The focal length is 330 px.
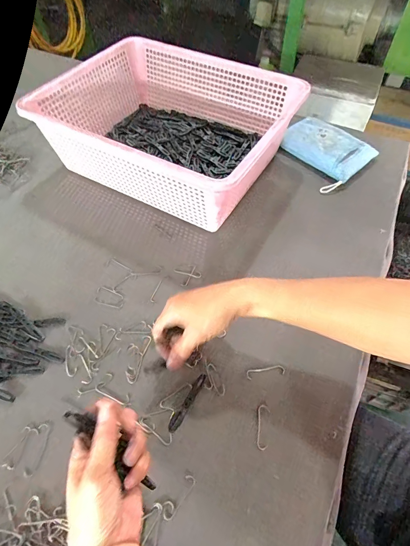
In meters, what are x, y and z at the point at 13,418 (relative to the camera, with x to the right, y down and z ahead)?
(-0.211, 0.161, 0.363)

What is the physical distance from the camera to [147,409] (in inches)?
14.52

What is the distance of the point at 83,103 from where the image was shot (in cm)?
60.7

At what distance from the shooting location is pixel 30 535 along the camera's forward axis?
30.3 centimetres

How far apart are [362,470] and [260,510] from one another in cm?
18.3

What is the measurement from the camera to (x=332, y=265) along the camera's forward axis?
0.49 metres

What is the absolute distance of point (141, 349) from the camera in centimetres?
40.9

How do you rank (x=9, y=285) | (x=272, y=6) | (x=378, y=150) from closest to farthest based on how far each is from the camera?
(x=9, y=285)
(x=378, y=150)
(x=272, y=6)

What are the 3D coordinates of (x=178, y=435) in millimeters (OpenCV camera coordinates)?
(-29, 176, 354)

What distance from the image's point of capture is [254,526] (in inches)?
12.29

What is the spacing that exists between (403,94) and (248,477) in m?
1.82

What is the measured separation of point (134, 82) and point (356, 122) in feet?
3.92

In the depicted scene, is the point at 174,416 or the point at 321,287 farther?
the point at 174,416

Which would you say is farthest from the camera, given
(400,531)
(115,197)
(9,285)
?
(115,197)

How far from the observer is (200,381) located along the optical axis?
38.9cm

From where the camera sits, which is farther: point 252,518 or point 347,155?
point 347,155

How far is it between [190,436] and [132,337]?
13.8 cm

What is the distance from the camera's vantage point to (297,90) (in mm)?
556

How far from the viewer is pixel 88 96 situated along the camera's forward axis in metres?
0.61

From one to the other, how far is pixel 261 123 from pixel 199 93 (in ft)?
0.45

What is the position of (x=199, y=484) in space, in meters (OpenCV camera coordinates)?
(-0.006, 0.212, 0.329)

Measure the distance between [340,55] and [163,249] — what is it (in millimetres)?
1678

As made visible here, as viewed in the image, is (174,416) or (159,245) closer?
(174,416)
